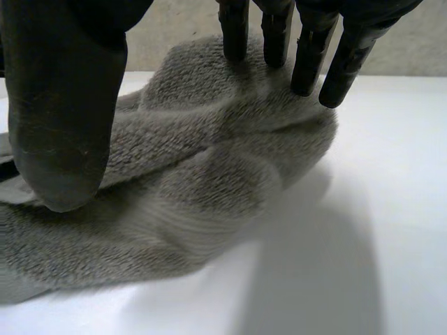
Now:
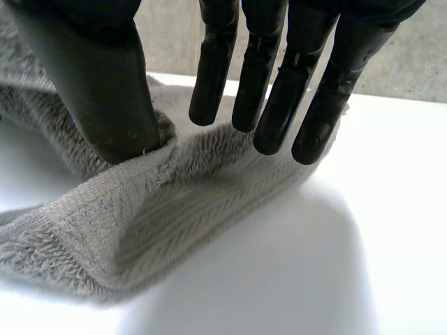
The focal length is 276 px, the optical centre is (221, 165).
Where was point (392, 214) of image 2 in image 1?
out of view
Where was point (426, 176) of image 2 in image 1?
out of view
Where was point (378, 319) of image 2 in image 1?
out of view
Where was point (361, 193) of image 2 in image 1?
out of view
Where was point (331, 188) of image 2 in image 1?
[438, 191]
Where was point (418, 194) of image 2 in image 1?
out of view
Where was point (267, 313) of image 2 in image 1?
[390, 316]
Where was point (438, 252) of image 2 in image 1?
out of view
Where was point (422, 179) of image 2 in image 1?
out of view
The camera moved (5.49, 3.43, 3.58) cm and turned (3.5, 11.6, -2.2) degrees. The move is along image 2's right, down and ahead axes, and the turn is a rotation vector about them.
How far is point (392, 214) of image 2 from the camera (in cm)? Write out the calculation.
Match in image 1: out of view, so can't triangulate
Depth: about 31.5 cm
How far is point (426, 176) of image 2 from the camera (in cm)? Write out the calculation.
Match in image 1: out of view, so can't triangulate
Depth: about 37.9 cm
